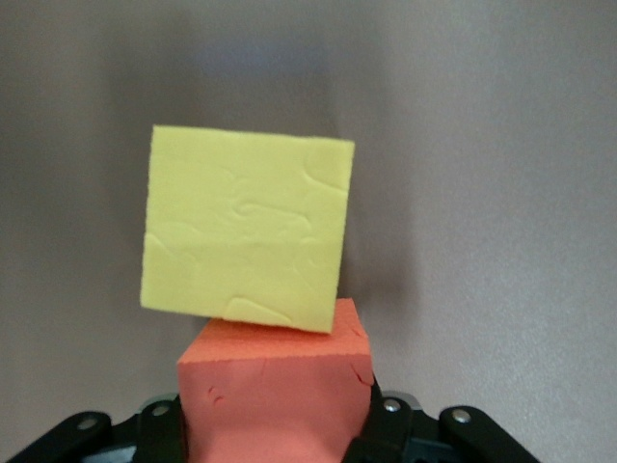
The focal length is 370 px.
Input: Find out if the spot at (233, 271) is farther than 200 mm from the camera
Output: nope
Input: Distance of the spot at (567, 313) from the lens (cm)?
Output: It's about 15.5 cm away.
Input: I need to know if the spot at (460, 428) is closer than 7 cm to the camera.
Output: nope
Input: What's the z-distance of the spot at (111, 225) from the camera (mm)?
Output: Roughly 195 mm.
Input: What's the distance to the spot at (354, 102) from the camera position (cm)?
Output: The camera is 16.5 cm from the spot at (354, 102).
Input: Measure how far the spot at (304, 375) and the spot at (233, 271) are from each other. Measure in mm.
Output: That's roughly 38 mm.
